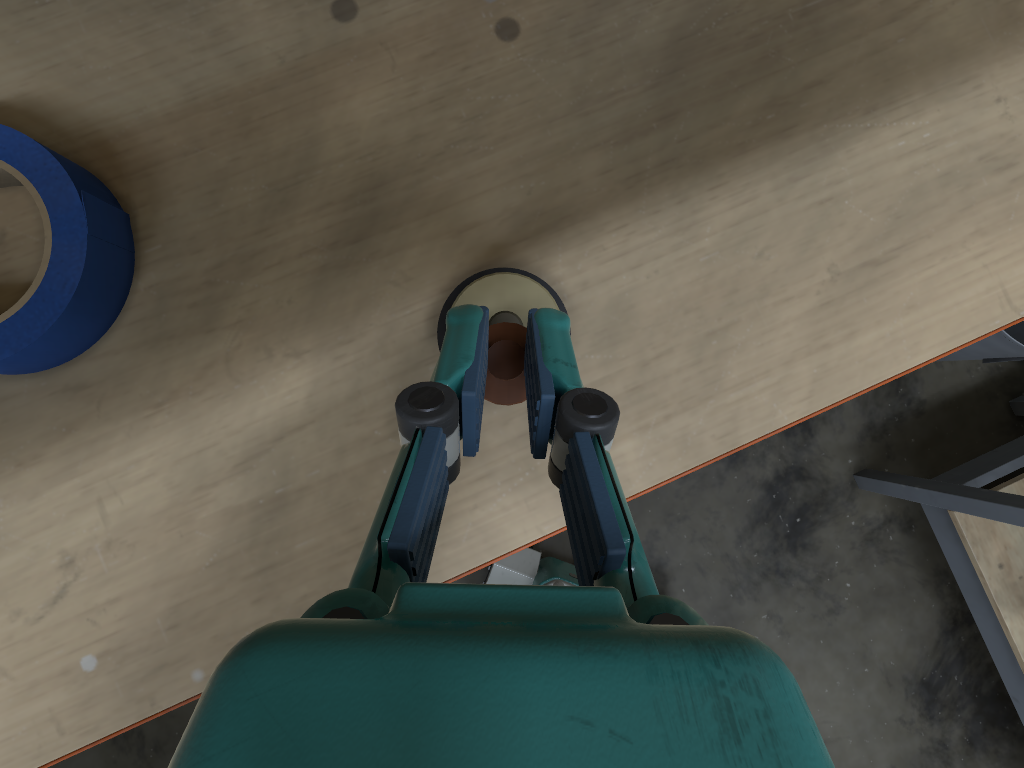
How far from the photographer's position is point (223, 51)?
221 mm

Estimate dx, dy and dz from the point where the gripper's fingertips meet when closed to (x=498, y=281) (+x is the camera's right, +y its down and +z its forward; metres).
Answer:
(-0.004, -0.038, 0.053)

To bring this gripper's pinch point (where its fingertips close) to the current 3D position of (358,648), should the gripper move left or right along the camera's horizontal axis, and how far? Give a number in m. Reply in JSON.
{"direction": "left", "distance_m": 0.016}

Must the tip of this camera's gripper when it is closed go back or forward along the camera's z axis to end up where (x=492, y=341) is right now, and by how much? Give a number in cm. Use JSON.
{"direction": "forward", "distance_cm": 2.3}

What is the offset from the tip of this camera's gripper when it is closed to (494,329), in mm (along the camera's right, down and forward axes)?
(-5, -14, 25)

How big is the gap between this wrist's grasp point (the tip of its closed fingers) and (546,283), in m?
0.079

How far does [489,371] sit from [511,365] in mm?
11

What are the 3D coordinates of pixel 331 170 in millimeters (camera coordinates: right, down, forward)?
(-92, -109, 220)

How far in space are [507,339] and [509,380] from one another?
0.60 inches

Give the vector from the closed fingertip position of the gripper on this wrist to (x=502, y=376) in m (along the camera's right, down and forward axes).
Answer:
(-0.002, 0.004, 0.014)

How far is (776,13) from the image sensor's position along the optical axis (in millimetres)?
232

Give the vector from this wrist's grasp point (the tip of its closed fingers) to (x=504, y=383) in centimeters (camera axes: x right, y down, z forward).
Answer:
(-0.1, 0.6, 2.1)

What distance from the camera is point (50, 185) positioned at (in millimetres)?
190

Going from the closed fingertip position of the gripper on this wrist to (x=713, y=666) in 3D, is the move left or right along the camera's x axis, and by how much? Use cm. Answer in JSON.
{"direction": "right", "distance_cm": 2.5}

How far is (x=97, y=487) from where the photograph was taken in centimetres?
20.9

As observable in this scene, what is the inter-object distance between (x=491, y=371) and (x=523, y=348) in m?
0.016

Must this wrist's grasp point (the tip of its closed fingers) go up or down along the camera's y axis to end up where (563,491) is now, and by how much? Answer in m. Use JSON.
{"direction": "down", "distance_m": 0.033}

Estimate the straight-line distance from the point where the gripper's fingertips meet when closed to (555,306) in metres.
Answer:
0.063

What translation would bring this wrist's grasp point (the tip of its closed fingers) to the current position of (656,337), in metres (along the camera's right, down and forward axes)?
(0.076, -0.017, 0.086)

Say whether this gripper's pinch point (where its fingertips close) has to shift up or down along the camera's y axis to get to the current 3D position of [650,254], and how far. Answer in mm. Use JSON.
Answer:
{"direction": "up", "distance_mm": 61}
